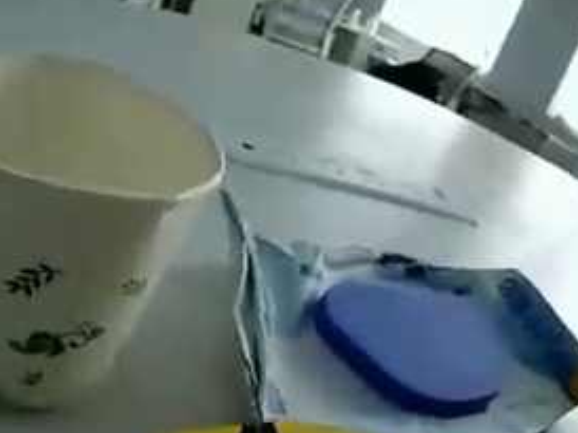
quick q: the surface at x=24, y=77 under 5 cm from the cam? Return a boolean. False
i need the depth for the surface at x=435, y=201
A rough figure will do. Maybe 39 cm.
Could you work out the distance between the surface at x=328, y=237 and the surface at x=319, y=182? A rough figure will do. About 7 cm.
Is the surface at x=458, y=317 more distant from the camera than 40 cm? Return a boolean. False
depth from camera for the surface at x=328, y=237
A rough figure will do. I'd say 26 cm.
